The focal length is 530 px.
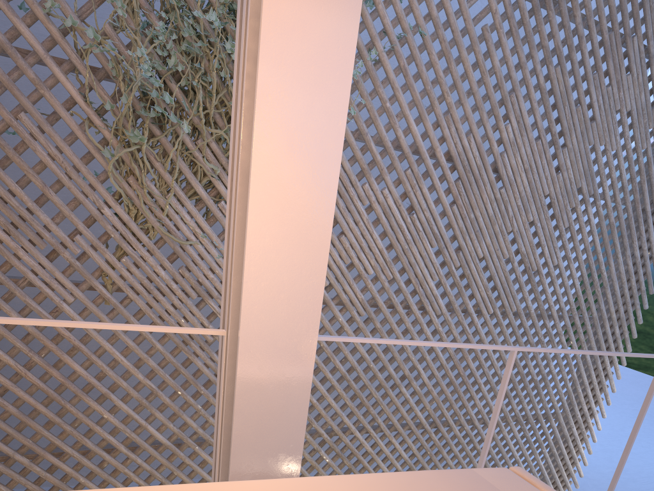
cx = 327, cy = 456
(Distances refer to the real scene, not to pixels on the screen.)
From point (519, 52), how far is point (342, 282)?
1.44 metres

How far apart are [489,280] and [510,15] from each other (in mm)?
1266

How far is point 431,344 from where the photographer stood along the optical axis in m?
1.20

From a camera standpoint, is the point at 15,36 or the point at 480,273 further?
the point at 480,273

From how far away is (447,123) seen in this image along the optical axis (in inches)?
103

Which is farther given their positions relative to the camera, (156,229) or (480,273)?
(480,273)

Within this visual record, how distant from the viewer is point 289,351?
974mm

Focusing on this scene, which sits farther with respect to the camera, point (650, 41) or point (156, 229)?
point (650, 41)

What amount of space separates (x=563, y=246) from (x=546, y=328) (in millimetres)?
525

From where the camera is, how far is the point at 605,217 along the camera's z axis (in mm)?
3493

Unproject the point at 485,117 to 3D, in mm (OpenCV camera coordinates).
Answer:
(815, -1739, 2698)

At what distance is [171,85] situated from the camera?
6.62 feet

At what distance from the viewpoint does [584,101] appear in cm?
294

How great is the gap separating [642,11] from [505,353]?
118 inches

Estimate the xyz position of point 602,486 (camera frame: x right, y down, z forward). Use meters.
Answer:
(2.85, 0.30, 5.43)

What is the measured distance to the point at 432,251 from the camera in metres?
2.89

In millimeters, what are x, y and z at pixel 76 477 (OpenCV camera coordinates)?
(-1188, 96, 2491)

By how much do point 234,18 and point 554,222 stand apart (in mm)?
3492

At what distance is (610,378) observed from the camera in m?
4.20

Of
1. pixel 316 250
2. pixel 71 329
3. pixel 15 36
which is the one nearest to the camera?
pixel 316 250

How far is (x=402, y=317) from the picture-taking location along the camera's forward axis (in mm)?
2992

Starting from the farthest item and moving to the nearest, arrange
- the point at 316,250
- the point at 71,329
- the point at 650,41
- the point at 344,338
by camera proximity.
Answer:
1. the point at 650,41
2. the point at 71,329
3. the point at 344,338
4. the point at 316,250

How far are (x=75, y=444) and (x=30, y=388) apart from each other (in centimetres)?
32
